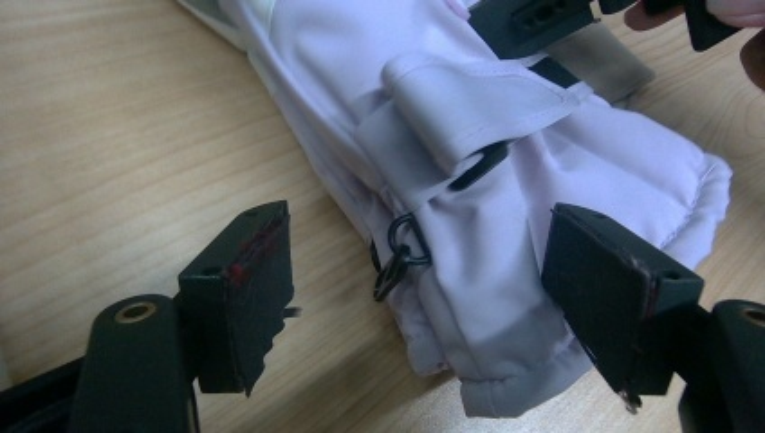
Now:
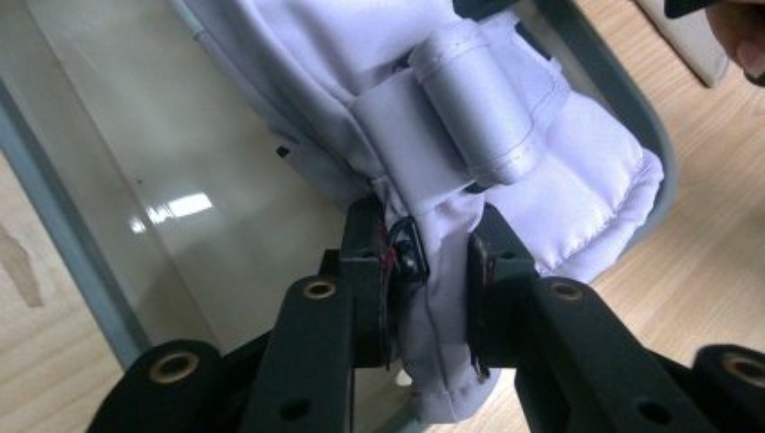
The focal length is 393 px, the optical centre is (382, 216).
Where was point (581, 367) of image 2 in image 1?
on the gripper
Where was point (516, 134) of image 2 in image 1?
moved
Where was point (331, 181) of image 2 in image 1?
moved
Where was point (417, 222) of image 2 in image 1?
moved
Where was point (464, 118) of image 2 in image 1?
moved
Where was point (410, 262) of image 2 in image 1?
moved
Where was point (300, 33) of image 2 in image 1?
moved
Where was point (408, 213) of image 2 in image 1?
moved
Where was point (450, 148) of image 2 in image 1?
moved
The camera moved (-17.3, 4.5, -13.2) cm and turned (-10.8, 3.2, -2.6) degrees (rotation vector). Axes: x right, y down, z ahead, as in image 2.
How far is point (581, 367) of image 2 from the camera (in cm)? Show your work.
In image 1: it moves with the camera, so can't triangulate
Estimated depth ~ 5.4 cm
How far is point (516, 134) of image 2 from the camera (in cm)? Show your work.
In image 1: it moved, so can't triangulate
Estimated depth ~ 7.7 cm
